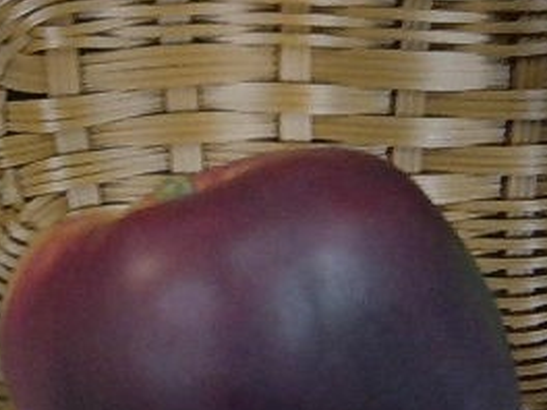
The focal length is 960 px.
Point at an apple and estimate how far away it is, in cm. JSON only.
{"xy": [262, 375], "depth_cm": 12.5}
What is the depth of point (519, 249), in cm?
27.7
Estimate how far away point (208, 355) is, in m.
0.127
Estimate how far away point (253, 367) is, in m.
0.125
